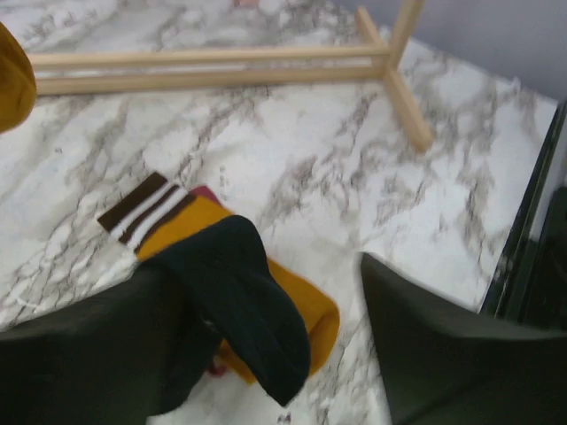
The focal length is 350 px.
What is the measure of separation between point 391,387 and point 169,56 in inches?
15.34

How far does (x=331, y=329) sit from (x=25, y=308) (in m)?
0.237

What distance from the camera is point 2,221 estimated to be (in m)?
0.303

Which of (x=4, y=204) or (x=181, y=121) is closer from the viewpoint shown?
(x=4, y=204)

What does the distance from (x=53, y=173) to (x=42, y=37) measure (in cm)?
23.7

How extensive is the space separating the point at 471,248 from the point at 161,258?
1.001 ft

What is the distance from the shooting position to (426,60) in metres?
0.495

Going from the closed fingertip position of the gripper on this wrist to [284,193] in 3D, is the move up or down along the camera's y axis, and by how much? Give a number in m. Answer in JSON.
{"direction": "up", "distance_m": 0.042}

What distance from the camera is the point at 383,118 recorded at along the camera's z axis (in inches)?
16.54

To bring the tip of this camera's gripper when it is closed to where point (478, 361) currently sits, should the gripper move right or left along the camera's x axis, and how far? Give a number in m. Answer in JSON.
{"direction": "right", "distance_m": 0.038}

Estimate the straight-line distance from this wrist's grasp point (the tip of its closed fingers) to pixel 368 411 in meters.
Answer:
0.173

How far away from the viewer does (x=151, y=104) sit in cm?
39.7

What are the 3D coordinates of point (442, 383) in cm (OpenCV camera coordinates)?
(3.1, 3.3, 6.8)

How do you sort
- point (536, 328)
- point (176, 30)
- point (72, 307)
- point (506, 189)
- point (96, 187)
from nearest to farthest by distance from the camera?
point (72, 307)
point (536, 328)
point (96, 187)
point (506, 189)
point (176, 30)

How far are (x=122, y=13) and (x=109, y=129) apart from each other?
0.231 m

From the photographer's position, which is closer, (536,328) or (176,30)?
(536,328)

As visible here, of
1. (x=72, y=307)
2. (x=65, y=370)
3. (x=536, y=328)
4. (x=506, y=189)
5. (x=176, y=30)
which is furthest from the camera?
(x=176, y=30)

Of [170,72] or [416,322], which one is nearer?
[416,322]

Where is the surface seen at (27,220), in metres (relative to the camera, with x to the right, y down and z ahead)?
(-0.231, 0.004, 0.306)

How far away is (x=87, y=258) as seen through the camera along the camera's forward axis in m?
0.293

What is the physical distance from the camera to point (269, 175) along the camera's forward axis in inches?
14.08

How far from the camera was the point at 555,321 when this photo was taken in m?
0.297

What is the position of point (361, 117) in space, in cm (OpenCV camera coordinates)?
(9.0, -12.0, 41.8)

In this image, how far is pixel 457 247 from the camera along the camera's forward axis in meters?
0.333

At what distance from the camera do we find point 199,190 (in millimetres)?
330

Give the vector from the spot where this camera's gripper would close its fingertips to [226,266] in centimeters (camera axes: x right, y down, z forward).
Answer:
(-1.9, 0.2, 0.1)

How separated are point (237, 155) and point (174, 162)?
65 millimetres
